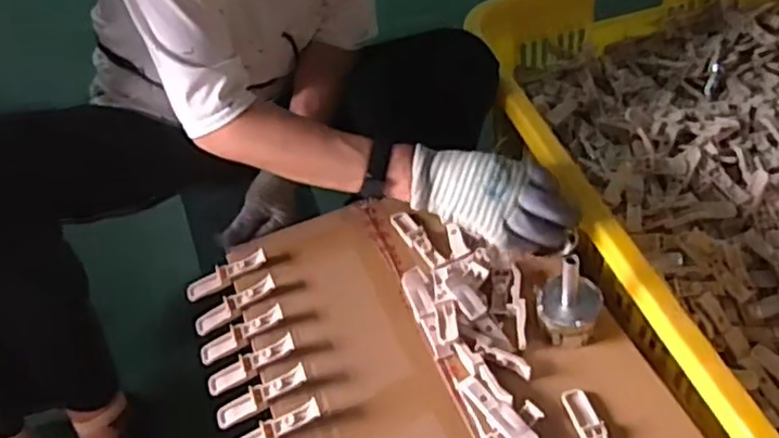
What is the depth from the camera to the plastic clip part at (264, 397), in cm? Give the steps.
Edge pixels: (217, 422), (305, 370)
Physical size across the view ≈ 10.2 cm
Size in the image = sqrt((305 - 217)^2 + (422 - 370)^2) = 102 px
Focal length ≈ 710 px
Distance = focal length * physical size / size in the image = 710 * 10.2 / 102 = 71.0 cm
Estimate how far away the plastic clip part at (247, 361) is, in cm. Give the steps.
Edge pixels: (208, 391), (292, 337)
Physical size across the view ≈ 10.3 cm
Size in the image = sqrt((292 - 208)^2 + (391 - 337)^2) = 100 px
Distance = focal length * physical size / size in the image = 710 * 10.3 / 100 = 73.1 cm
